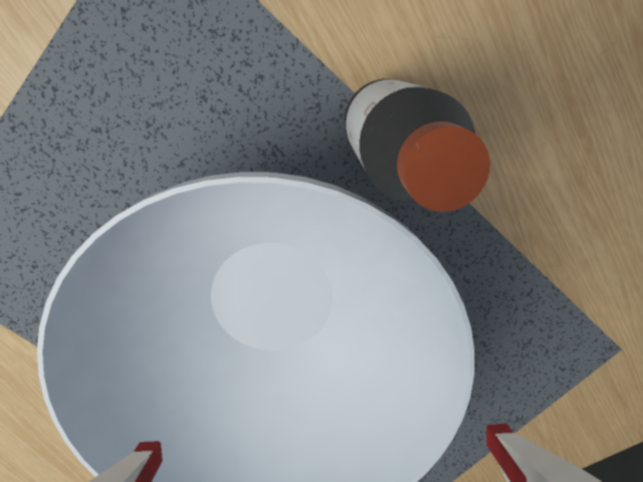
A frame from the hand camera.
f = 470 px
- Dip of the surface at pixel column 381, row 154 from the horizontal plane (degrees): 67°
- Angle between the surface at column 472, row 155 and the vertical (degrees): 90°
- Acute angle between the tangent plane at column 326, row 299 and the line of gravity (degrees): 90°
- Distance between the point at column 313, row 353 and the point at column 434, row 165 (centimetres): 21.4 cm
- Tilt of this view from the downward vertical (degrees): 22°
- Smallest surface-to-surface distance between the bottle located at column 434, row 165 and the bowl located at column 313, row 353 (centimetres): 0.7 cm
